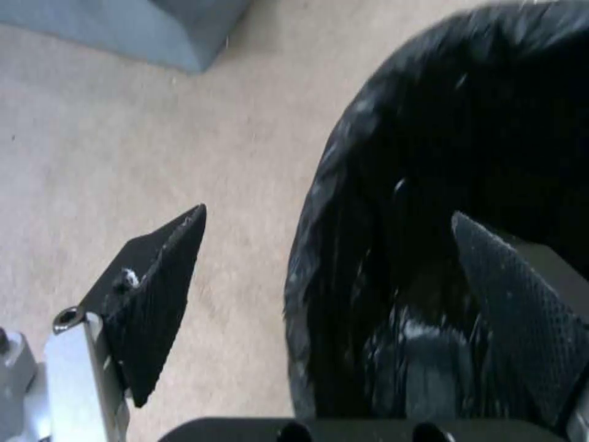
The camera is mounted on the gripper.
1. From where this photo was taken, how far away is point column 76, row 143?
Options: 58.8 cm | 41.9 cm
58.8 cm
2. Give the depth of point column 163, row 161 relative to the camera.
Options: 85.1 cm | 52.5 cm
52.5 cm
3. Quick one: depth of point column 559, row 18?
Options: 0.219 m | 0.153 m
0.153 m
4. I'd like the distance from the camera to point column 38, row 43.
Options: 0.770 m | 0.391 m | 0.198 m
0.770 m
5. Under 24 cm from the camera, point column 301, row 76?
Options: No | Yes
No
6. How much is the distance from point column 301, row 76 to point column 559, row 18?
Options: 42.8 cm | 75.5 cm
42.8 cm
